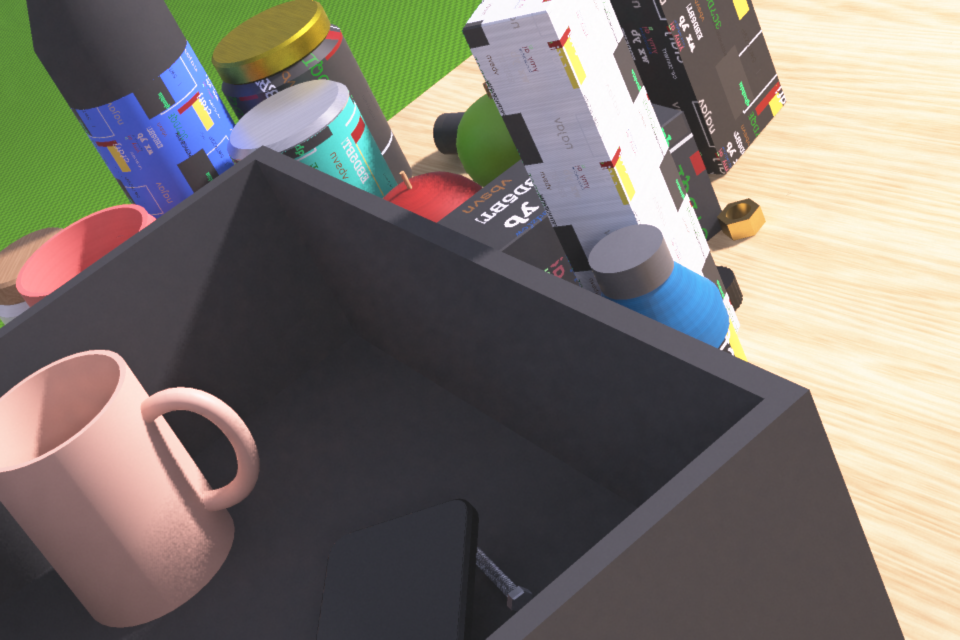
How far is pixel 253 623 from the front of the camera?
67.3 centimetres

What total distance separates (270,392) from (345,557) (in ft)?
0.658

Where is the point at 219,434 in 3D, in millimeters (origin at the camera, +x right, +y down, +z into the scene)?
(-137, 60, 805)

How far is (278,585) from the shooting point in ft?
2.252

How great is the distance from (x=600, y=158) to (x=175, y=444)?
0.804 feet

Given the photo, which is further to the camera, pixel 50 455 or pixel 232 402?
pixel 232 402

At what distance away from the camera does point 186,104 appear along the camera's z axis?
2.798 feet

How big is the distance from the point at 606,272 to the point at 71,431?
0.300 meters

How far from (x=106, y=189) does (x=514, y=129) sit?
284.2 cm

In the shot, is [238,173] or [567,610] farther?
[238,173]

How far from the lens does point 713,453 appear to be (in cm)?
45.6

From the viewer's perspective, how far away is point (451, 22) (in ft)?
10.733

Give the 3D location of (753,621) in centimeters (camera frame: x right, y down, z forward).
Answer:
(8.5, 9.4, 47.7)

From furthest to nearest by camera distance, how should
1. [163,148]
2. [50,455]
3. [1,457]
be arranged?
[163,148] > [1,457] > [50,455]

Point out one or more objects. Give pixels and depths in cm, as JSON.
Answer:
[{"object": "bolt", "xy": [503, 582], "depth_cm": 61.7}, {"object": "mug", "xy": [118, 485], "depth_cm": 67.0}]

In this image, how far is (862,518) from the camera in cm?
57.9

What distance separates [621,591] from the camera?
0.442 meters

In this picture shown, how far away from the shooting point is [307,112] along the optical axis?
0.819 m
